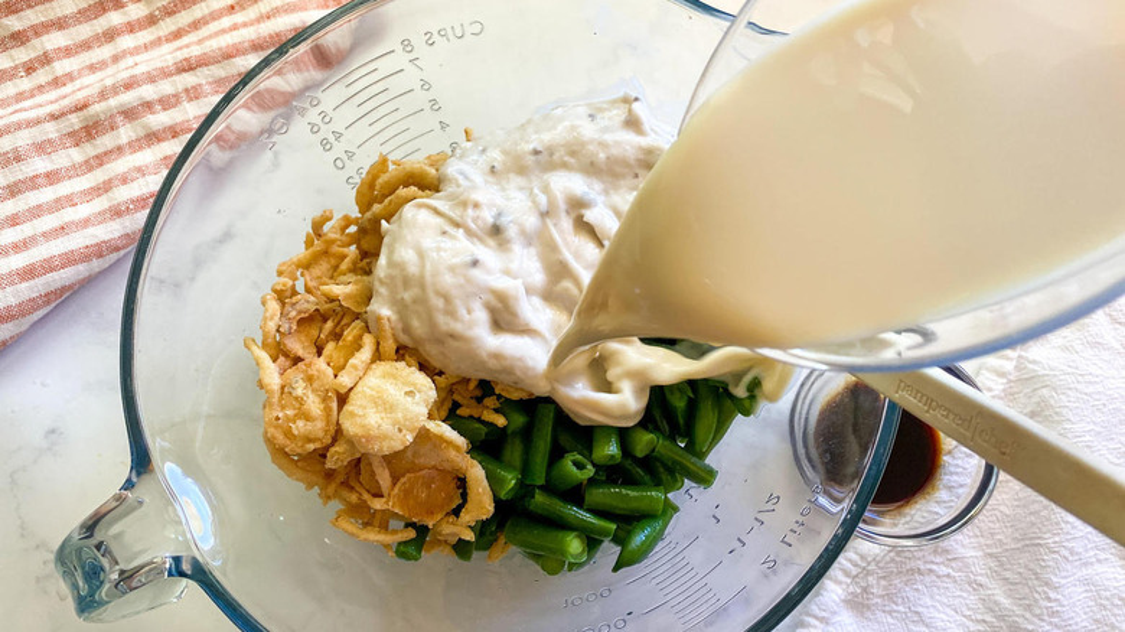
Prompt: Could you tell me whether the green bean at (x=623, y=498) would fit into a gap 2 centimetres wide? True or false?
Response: true

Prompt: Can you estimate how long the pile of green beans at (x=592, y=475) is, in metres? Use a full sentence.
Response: Tip to tip, the pile of green beans at (x=592, y=475) measures about 0.122 metres.

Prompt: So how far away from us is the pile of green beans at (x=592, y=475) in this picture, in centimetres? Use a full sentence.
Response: From the lens, the pile of green beans at (x=592, y=475) is about 42.5 centimetres away.

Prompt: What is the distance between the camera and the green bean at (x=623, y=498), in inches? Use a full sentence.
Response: Relative to the camera, the green bean at (x=623, y=498) sits at a depth of 16.7 inches.

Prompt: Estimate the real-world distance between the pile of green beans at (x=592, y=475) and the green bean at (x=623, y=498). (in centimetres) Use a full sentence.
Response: The vector from the pile of green beans at (x=592, y=475) to the green bean at (x=623, y=498) has a length of 1.2 centimetres.

